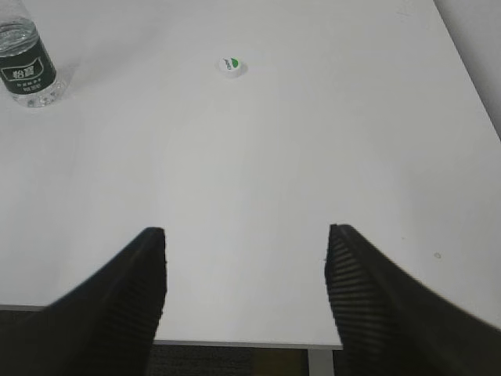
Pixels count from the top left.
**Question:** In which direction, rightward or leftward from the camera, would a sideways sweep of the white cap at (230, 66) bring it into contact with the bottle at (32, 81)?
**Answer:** leftward

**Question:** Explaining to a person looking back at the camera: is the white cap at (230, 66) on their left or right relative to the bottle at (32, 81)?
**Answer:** left

